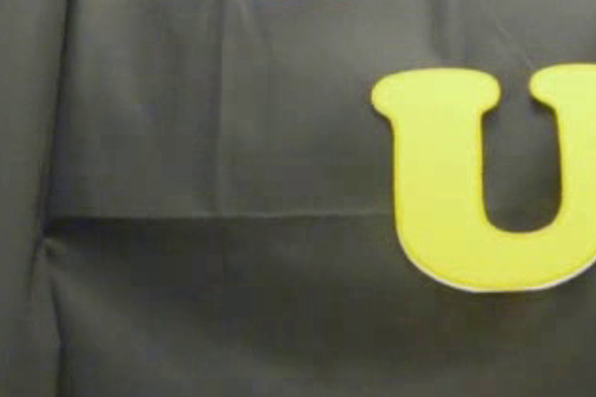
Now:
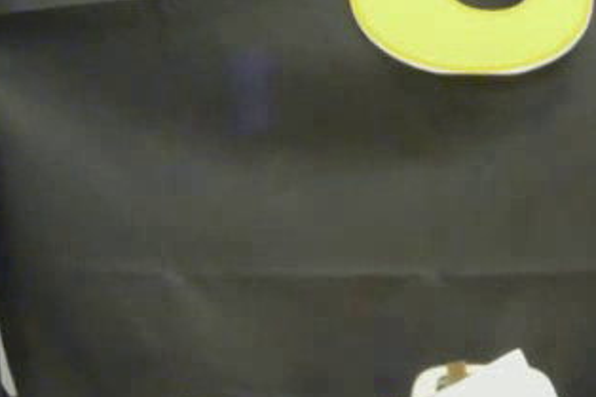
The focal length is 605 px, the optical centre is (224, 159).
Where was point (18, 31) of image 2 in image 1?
[90, 233]
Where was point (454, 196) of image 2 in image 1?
[486, 393]
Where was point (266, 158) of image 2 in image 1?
[318, 362]
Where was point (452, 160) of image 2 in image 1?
[486, 362]
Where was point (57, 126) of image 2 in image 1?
[124, 320]
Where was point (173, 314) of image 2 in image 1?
out of view
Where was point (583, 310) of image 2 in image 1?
out of view
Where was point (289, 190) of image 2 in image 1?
[338, 390]
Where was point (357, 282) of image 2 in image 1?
out of view
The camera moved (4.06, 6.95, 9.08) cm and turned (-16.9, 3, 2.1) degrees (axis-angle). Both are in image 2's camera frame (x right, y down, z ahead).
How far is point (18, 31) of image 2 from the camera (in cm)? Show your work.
Match in image 1: (90, 233)
Lens distortion: too large to triangulate
Estimated depth: about 83.8 cm
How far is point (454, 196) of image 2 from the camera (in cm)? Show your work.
Match in image 1: (486, 393)
Lens distortion: too large to triangulate
Estimated depth: about 68.5 cm
